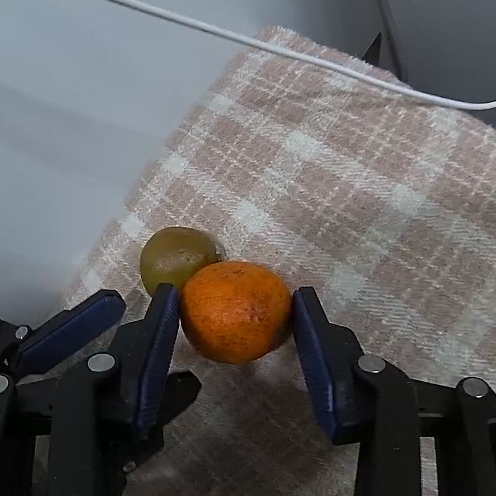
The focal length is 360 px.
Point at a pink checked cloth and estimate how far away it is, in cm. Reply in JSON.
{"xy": [433, 245], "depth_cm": 11.3}
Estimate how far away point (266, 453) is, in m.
0.114
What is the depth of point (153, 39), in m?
0.158
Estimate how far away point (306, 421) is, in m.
0.112
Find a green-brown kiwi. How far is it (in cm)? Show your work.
Pixel: (174, 257)
Endpoints: (140, 278), (208, 233)
Apparent size = sqrt((208 - 140)^2 + (278 - 233)^2) = 82 px
Actual size ≈ 3.3 cm
Depth = focal length * actual size / apparent size = 360 * 3.3 / 82 = 14.5 cm
